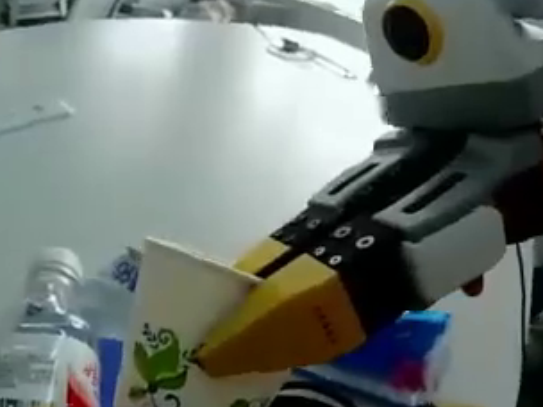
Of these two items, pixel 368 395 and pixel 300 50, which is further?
pixel 300 50

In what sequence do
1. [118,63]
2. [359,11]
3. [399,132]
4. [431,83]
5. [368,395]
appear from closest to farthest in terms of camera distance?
[431,83], [399,132], [368,395], [118,63], [359,11]

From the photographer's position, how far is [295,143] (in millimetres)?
517

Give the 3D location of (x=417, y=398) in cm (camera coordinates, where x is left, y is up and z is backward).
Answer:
(-10.5, -13.2, -22.5)

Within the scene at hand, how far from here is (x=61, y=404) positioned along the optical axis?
109mm

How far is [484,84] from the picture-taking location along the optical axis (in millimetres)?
112

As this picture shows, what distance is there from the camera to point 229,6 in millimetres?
2027

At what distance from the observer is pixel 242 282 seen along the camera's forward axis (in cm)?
10.9

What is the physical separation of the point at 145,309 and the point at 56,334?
5.8 cm

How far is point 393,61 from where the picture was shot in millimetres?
138

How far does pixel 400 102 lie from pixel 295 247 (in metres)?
0.079

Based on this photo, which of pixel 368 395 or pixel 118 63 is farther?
pixel 118 63

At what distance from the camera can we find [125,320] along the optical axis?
216mm

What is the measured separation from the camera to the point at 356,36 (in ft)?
7.106

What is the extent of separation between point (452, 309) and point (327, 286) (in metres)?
0.293

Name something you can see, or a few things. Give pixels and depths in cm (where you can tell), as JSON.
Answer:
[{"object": "white paper cup", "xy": [175, 391], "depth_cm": 11.0}, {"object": "clear water bottle", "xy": [50, 365]}, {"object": "blue tissue pack", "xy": [402, 356], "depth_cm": 24.3}]

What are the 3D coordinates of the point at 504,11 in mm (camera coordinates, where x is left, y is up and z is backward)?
(-81, 69, -101)

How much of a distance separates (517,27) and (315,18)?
97.44 inches
